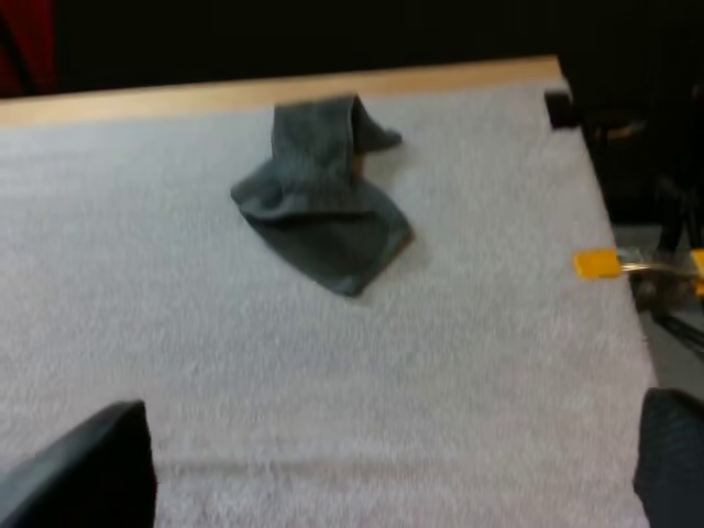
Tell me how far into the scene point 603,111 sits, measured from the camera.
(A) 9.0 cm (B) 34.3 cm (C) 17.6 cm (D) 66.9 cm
(D)
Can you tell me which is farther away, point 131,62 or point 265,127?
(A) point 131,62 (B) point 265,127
(A)
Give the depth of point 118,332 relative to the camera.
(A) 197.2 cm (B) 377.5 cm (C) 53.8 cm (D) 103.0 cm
(C)
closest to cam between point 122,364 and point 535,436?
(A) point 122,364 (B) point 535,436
(B)
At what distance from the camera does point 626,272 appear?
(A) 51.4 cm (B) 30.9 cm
(A)
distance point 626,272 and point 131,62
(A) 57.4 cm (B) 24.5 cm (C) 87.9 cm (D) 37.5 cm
(C)
